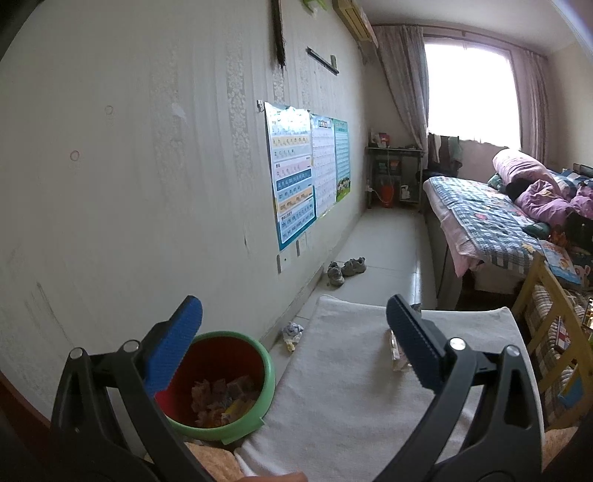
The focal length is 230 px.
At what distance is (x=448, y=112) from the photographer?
6.870ft

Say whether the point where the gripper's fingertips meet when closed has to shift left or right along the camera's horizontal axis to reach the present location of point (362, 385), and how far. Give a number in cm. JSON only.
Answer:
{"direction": "right", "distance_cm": 11.6}

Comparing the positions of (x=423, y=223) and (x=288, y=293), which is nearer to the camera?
(x=288, y=293)

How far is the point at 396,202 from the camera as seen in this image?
2.588 m

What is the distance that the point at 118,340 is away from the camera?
1.114ft

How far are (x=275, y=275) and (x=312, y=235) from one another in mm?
384

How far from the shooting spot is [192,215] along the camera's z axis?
525 millimetres

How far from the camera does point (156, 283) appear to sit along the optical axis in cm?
44.3

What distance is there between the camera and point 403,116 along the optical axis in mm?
2321

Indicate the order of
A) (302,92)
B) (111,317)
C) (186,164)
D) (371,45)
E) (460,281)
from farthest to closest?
1. (371,45)
2. (302,92)
3. (460,281)
4. (186,164)
5. (111,317)

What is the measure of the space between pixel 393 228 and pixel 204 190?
6.180 feet

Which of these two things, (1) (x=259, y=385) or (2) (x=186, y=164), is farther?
(2) (x=186, y=164)

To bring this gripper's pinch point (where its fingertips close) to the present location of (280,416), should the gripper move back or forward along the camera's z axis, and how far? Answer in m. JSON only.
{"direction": "forward", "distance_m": 0.145}

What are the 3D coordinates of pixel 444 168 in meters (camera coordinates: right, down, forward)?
(1.861, -0.800, 2.319)

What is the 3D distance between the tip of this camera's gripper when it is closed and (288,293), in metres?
0.951

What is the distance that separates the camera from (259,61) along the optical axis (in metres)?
0.637

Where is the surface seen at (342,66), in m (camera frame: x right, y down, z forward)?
(0.388, -1.376, 1.487)

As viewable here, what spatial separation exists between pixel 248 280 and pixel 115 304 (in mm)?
466

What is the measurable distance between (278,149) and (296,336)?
804mm

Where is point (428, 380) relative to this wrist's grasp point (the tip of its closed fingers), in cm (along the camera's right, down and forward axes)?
(4.9, 2.0, -7.0)

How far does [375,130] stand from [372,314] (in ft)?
8.966

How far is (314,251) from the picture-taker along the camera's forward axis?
49.93 inches

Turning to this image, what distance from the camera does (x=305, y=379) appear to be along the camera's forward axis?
34.5cm

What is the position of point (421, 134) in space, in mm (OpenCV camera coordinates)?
(1531, -1192, 2272)

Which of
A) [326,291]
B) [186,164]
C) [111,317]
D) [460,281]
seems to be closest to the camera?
[111,317]

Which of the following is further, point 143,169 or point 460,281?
point 460,281

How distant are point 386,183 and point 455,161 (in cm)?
99.6
